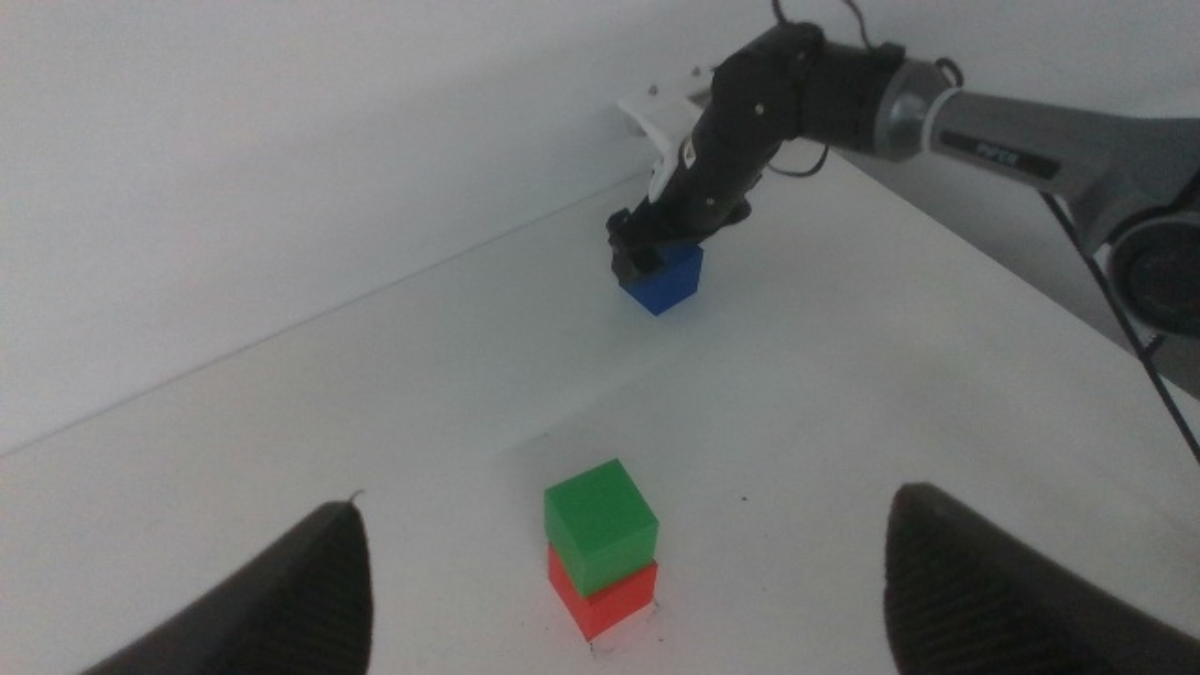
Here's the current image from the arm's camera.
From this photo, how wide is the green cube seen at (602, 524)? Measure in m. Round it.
0.06
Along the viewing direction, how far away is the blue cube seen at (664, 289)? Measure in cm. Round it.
73
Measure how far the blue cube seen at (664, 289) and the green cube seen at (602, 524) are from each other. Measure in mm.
287
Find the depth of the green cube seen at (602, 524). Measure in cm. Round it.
49
